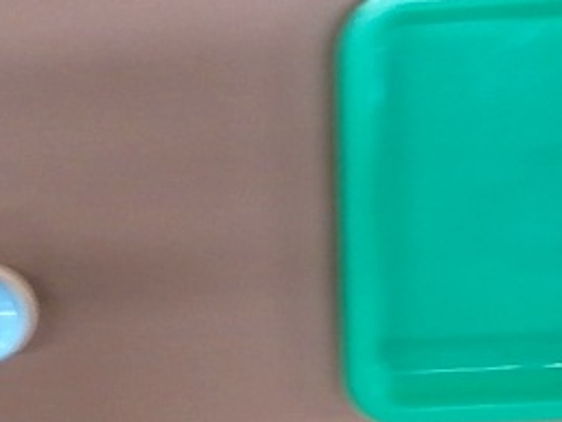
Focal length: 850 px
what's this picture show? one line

A green tray on a brownish surface, with part of a small round blue object with a tan rim at the left edge.

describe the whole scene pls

A green tray with rounded corners sits at the right, cut off by the frame edge. At the far left, part of a small round object with a light blue face and a tan rim is visible. Both are on a plain brownish surface, and the image is a bit blurry.

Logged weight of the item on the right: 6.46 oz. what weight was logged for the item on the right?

The logged weight is 6.46 oz.

What's the camera's distance to the green tray at pixel 392,230? [inches] Answer in JSON.

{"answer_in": 20.6}

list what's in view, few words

green tray, round blue object with tan rim, brownish surface

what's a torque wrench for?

It tightens a bolt or nut to a specific torque so it isn't too loose or too tight.

